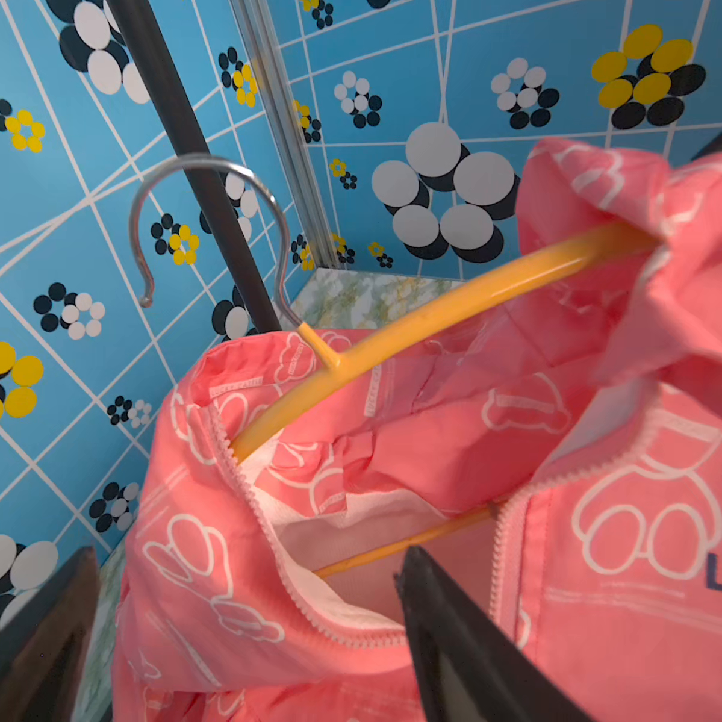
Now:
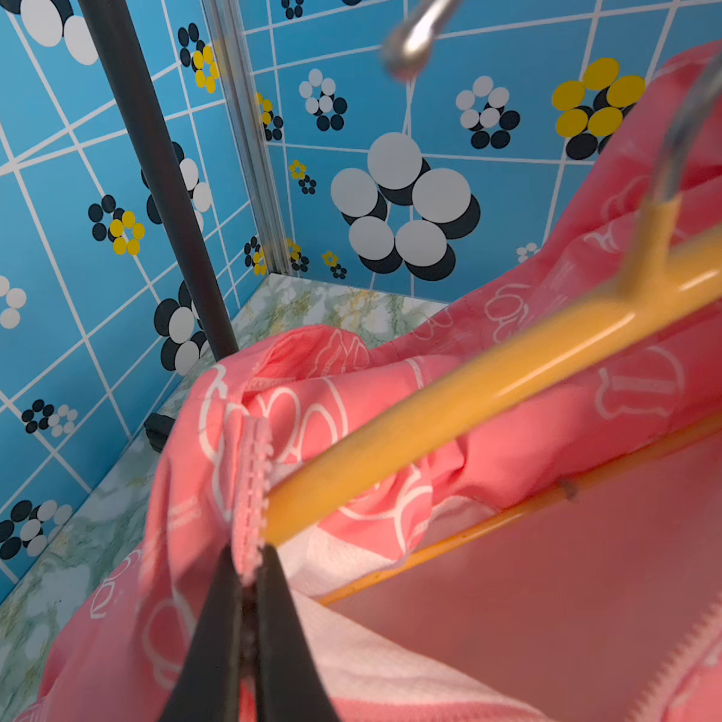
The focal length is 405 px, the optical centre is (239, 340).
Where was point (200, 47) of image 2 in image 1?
[239, 67]
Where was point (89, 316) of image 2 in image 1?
[156, 321]
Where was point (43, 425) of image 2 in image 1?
[124, 417]
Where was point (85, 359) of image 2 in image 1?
[155, 359]
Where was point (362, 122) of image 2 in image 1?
[398, 116]
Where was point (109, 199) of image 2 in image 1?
[168, 217]
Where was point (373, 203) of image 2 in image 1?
[414, 192]
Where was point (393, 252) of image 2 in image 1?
[438, 237]
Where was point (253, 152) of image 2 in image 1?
[294, 155]
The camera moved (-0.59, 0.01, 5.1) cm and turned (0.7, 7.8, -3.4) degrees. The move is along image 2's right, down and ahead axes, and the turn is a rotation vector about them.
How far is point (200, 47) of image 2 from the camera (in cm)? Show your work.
Same point in image 1: (239, 67)
Lens distortion: small, but non-square pixels can throw off triangulation
Estimated depth: about 57.5 cm
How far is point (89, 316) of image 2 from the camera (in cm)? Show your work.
Same point in image 1: (156, 321)
Lens distortion: small
Corrected for the turn = (156, 321) rotated by (-0.7, -7.8, 3.4) degrees = (98, 319)
Disparity in x = 98 - 89 = 9 px, too small to triangulate
Estimated depth: about 52.5 cm
